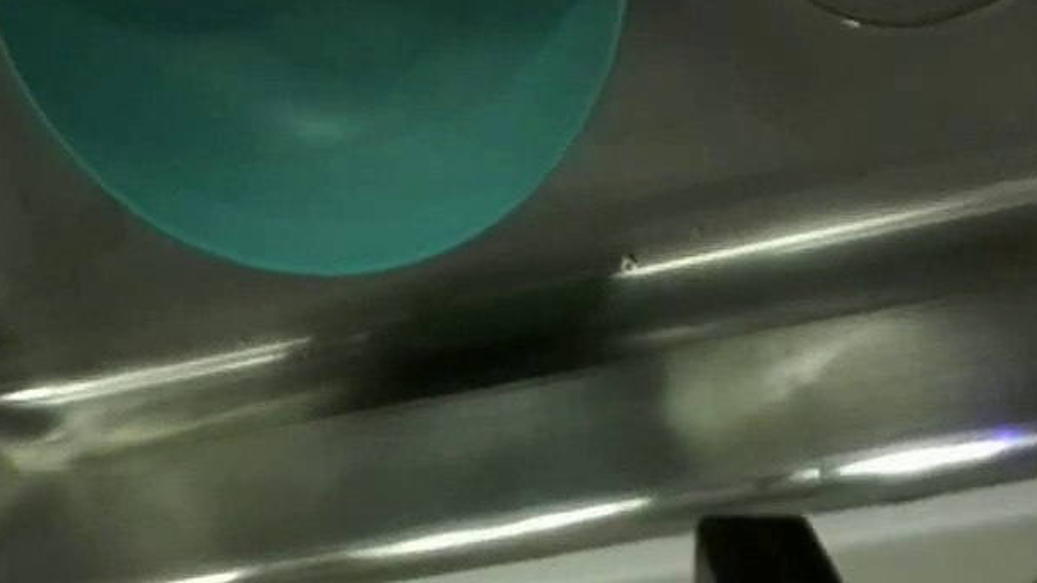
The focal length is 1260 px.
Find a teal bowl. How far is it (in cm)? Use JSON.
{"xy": [310, 21], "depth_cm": 39.5}
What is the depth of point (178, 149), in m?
0.382
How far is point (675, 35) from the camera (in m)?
0.400
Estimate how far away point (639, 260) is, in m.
0.426
